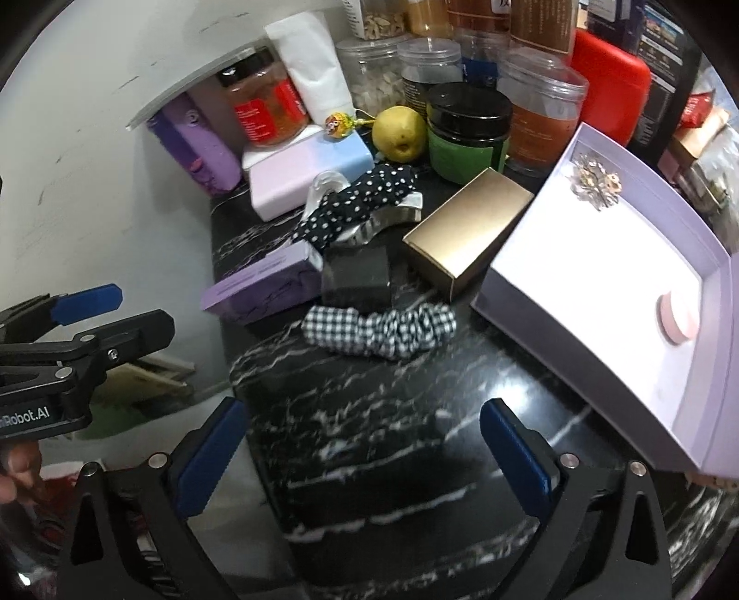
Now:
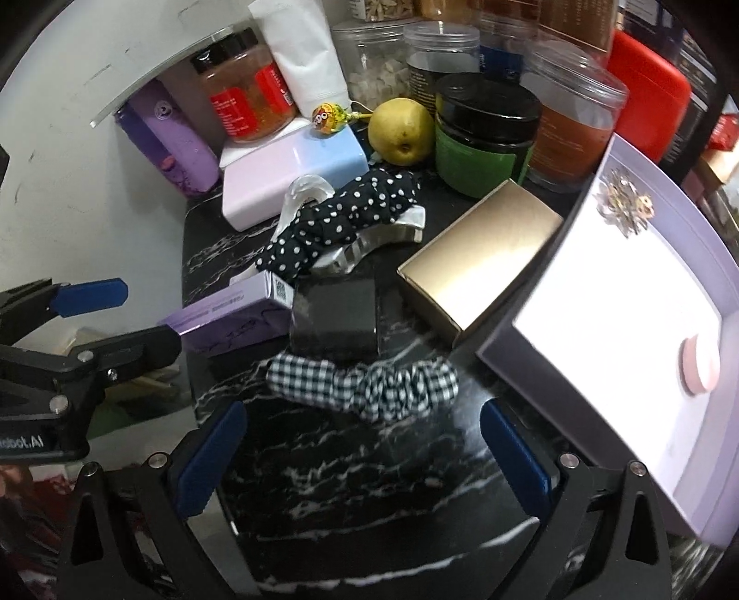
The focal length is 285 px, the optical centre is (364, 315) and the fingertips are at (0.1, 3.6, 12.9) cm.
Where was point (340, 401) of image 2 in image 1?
[363, 338]
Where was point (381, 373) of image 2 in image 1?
[395, 314]
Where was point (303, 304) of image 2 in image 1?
[329, 270]
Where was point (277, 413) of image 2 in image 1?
[307, 366]
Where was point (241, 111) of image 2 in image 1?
[263, 119]
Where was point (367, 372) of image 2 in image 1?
[384, 314]
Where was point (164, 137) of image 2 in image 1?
[193, 142]
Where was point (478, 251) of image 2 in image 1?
[465, 221]
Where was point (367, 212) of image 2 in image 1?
[377, 196]
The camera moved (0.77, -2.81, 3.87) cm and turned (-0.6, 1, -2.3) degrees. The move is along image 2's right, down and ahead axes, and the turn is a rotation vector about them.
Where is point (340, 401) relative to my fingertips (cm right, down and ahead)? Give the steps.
Match in image 1: (363, 338)
Lens distortion: small
Corrected for the turn = (363, 338) rotated by (0.6, -1, 2.3) degrees = (357, 335)
Disparity in y = 335 - 401 = -66 px
Pixels from centre = 335 - 315 = 20 px
Depth = (focal length × move down - pixels from centre × move ahead) / disparity = (285 × (-2.81) - 20 × 3.87) / (-66) = (-800.85 - 77.4) / (-66) = -878.25 / (-66) = 13.3 cm
Right of the camera ≈ -1.2 cm
Down from the camera ≈ 4.2 cm
From the fingertips = (right, down, depth) - fingertips = (-1.2, 4.2, 13.3) - (0.1, 3.6, 12.9) = (-1.3, 0.6, 0.4) cm
Would the fingertips close on that exact spot? yes
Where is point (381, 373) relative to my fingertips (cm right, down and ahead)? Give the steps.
Match in image 1: (395, 314)
Lens distortion: small
Corrected for the turn = (395, 314) rotated by (0.6, -1, 2.3) degrees = (390, 312)
Disparity in y = 312 - 373 = -61 px
Pixels from centre = 312 - 315 = -3 px
Depth = (focal length × move down - pixels from centre × move ahead) / disparity = (285 × (-2.81) - (-3) × 3.87) / (-61) = (-800.85 - (-11.61)) / (-61) = -789.24 / (-61) = 12.9 cm
Right of the camera = (x - centre x) × depth / focal length = (381 - 364) × 12.9 / 285 = 0.8 cm
Down from the camera = (y - centre y) × depth / focal length = (373 - 315) × 12.9 / 285 = 2.6 cm
From the fingertips = (right, down, depth) - fingertips = (0.8, 2.6, 12.9) - (0.1, 3.6, 12.9) = (0.7, -1.0, 0.0) cm
Would the fingertips close on that exact spot? yes
